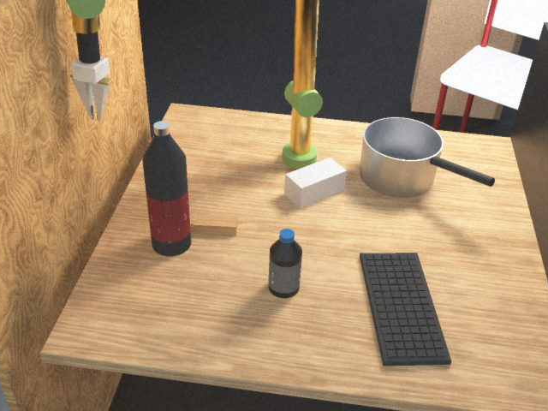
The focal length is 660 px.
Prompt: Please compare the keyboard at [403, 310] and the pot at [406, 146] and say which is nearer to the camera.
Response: keyboard

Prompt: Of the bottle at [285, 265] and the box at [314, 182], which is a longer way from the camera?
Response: box

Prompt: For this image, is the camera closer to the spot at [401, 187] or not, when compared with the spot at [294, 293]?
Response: No.

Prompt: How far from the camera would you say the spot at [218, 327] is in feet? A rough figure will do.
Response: 4

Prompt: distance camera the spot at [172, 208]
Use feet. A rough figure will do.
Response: 5

